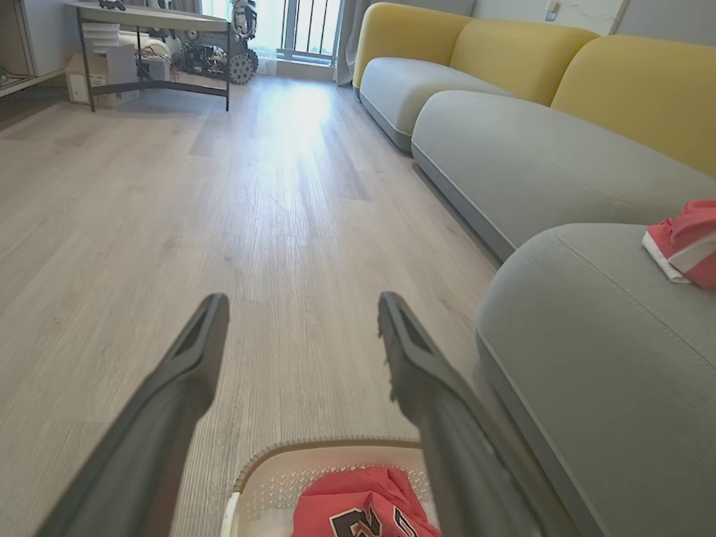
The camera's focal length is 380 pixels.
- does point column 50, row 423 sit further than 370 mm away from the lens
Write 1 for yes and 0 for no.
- 1
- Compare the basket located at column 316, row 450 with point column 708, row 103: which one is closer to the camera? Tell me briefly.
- That would be the basket located at column 316, row 450.
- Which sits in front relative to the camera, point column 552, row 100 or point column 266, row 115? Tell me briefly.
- Point column 552, row 100 is closer.
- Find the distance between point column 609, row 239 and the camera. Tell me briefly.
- About 588 mm.
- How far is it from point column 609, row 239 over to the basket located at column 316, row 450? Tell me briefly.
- About 508 mm.
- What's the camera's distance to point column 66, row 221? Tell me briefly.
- Around 964 mm.
